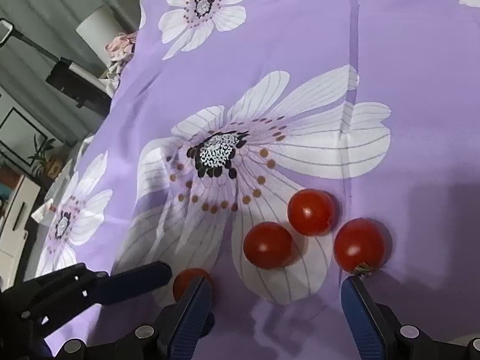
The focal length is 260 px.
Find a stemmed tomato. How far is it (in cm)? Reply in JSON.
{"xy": [359, 245], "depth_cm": 12.5}
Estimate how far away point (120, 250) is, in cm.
17.8
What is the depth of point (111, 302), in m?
0.137
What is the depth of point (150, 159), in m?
0.213
